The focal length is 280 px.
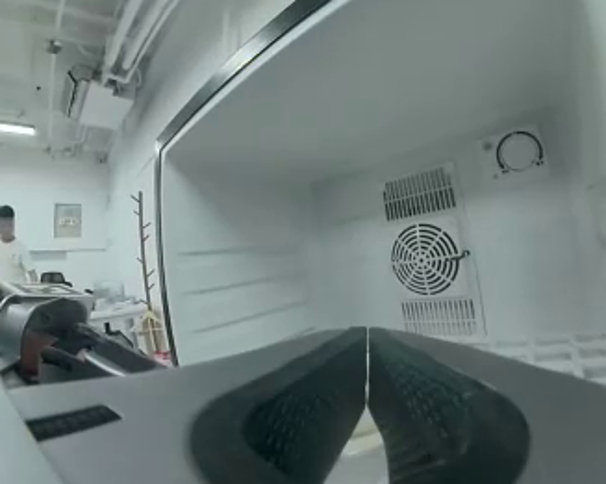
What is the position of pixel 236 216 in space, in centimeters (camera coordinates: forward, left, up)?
(34.4, 8.1, 3.0)

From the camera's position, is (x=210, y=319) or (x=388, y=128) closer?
(x=388, y=128)

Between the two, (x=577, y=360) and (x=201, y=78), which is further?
(x=201, y=78)

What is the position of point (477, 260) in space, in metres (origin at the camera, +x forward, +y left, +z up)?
(0.254, -0.176, -0.025)

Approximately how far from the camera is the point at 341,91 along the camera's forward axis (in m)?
0.186

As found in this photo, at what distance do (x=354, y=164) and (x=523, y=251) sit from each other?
223 millimetres

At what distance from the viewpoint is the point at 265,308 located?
359 mm

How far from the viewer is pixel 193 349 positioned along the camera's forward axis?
295mm

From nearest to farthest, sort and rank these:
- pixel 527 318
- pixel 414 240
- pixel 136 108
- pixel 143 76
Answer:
1. pixel 527 318
2. pixel 414 240
3. pixel 143 76
4. pixel 136 108

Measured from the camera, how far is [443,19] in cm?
10.7

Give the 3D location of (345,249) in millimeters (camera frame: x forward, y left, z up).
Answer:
(380, -57, -11)

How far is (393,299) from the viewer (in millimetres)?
332

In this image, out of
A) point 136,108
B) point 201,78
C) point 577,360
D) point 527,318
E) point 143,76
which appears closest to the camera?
point 577,360

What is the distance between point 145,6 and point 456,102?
7.798 feet

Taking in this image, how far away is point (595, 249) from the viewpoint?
159 mm

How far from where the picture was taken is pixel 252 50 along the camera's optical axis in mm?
161

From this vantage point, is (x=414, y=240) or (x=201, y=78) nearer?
(x=414, y=240)

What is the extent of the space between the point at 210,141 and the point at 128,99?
10.855ft

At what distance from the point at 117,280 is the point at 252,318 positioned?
13.956 ft

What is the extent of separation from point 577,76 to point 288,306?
38.5cm

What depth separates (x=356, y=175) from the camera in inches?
14.03

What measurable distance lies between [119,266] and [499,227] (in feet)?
13.948

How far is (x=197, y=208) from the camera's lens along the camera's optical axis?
0.313 metres
